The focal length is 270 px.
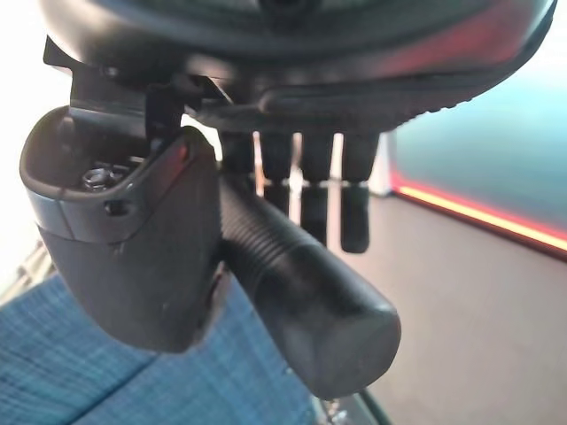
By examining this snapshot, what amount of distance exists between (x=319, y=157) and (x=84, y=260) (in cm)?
9.9

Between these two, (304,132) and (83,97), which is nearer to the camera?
(83,97)

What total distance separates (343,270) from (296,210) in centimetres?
6.5

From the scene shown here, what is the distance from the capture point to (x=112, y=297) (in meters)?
0.07

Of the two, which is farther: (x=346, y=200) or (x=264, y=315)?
(x=346, y=200)

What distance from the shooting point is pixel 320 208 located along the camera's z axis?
137mm

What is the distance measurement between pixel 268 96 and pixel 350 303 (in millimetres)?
54

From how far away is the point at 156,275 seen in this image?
7.2 cm

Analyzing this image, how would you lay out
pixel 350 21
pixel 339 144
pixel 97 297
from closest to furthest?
pixel 350 21 < pixel 97 297 < pixel 339 144

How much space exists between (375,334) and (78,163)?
8.4cm

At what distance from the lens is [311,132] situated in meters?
0.09

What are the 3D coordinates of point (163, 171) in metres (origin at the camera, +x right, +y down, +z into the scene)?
(-0.029, -0.012, 0.064)

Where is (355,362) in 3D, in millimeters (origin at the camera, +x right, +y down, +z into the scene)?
(18, 35, 67)

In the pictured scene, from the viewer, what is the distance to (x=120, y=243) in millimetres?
64

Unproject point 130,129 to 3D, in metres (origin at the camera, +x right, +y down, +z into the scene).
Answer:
(-0.035, -0.021, 0.061)

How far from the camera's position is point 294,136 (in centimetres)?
12.3

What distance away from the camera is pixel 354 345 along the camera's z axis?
66mm

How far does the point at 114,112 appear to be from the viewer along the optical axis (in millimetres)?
60

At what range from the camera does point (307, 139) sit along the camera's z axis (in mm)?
121

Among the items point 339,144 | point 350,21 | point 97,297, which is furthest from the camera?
point 339,144

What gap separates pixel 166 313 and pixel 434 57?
92mm

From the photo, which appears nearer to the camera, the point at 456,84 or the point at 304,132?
the point at 456,84
